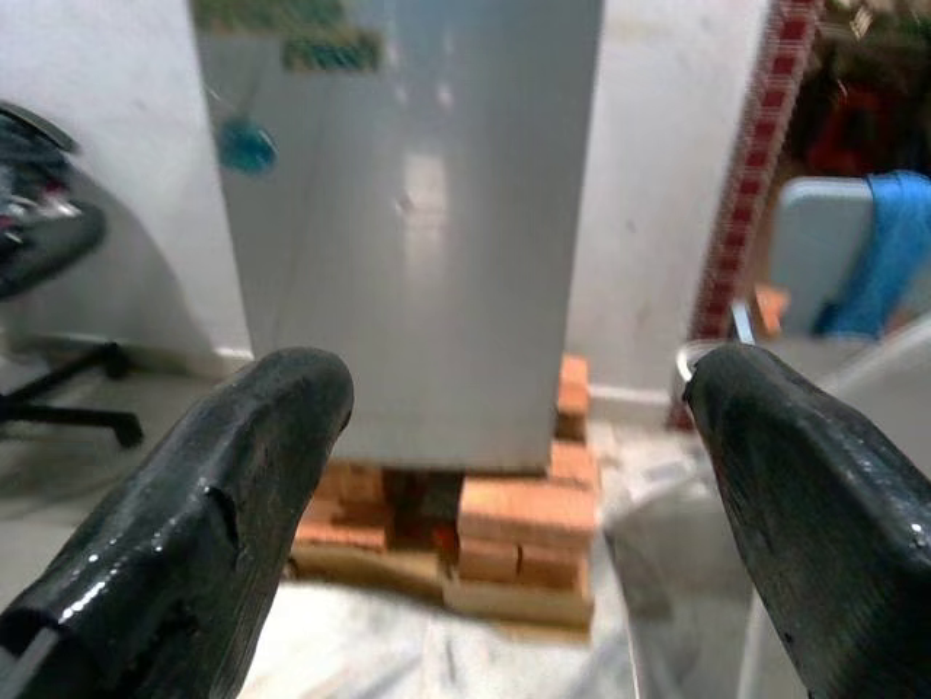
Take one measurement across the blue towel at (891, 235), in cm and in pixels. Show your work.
Real size ≈ 24.6 cm
Endpoints: (858, 333), (913, 172)
Size in the image = sqrt((913 - 858)^2 + (333 - 172)^2) = 170 px
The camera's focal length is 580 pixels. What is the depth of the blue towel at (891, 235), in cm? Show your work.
Distance = focal length * real size / size in the image = 580 * 24.6 / 170 = 83.9 cm
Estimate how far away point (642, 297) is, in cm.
116.4
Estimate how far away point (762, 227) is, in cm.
106.0
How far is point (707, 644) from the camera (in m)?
0.87
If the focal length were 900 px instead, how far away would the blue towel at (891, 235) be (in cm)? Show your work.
Distance = focal length * real size / size in the image = 900 * 24.6 / 170 = 130.2 cm
